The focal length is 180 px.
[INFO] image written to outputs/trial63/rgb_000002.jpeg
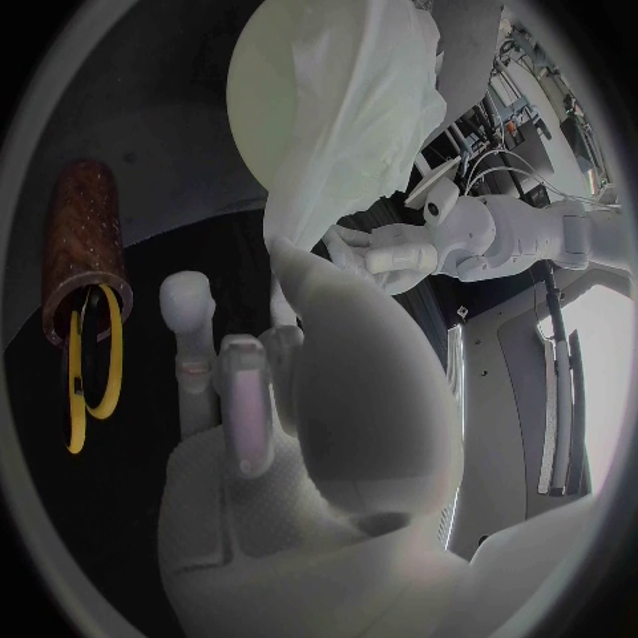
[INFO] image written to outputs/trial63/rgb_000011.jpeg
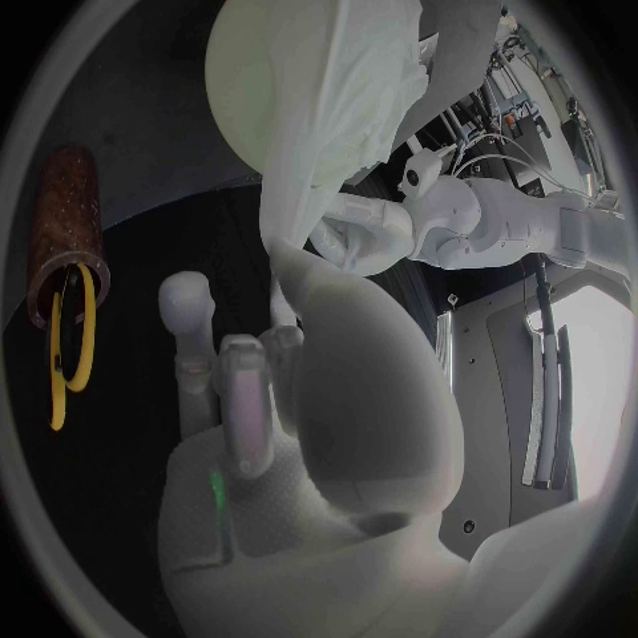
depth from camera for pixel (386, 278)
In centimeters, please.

About 134.9 cm.

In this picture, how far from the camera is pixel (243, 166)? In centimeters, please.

About 24.0 cm.

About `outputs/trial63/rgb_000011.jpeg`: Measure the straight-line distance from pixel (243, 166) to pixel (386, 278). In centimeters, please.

About 130.8 cm.

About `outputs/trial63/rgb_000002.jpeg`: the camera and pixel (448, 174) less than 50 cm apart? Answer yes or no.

No.

